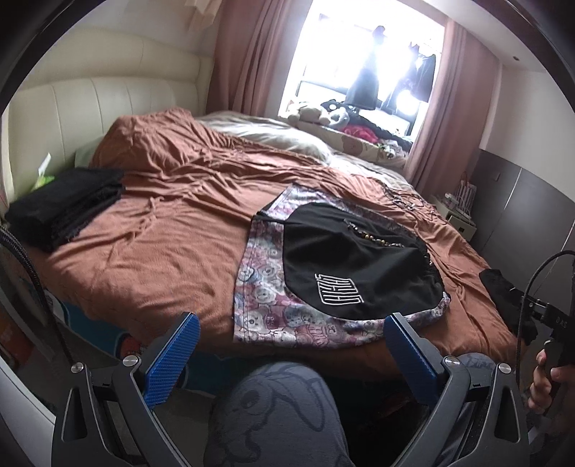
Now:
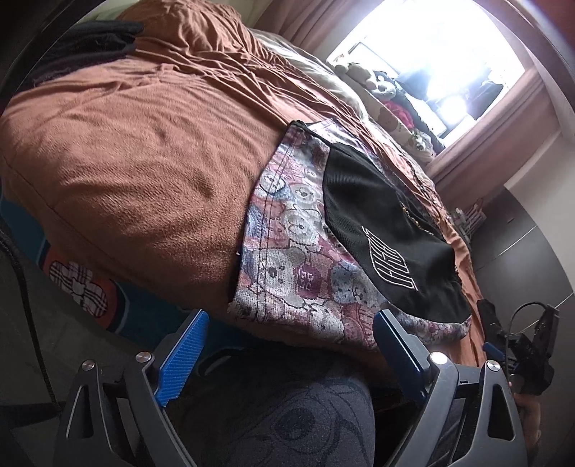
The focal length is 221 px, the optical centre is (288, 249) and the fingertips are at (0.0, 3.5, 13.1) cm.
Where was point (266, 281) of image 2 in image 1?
[248, 326]
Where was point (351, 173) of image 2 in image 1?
[303, 237]
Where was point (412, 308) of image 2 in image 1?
[360, 315]
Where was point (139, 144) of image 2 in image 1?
[169, 277]
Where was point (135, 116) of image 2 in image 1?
[156, 256]
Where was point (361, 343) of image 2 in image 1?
[311, 345]
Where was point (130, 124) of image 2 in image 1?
[157, 264]
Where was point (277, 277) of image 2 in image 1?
[254, 323]
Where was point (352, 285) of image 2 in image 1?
[300, 315]
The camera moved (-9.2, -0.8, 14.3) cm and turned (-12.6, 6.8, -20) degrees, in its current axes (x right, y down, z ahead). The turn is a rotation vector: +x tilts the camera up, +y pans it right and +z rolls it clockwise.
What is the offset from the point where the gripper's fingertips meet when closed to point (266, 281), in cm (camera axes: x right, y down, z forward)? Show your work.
In image 1: (248, 326)
Lens distortion: too large to triangulate
Depth ≈ 13.2 cm
Right of the camera = (x - centre x) * depth / focal length = (266 - 288) * 13.2 / 221 = -1.3 cm
Down from the camera = (y - centre y) * depth / focal length = (281 - 249) * 13.2 / 221 = 1.9 cm
From the fingertips = (right, down, depth) - fingertips = (-1.3, 1.9, 13.2) - (0.0, 3.5, 13.1) = (-1.3, -1.6, 0.1) cm
Would the fingertips close on that exact spot? maybe
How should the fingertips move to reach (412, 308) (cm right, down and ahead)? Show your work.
In image 1: (360, 315)
Lens distortion: too large to triangulate
Depth ≈ 19.9 cm
Right of the camera ≈ 12.9 cm
Down from the camera ≈ 6.1 cm
From the fingertips = (right, down, depth) - fingertips = (12.9, 6.1, 19.9) - (0.0, 3.5, 13.1) = (12.9, 2.6, 6.8) cm
Would the fingertips close on that exact spot? no
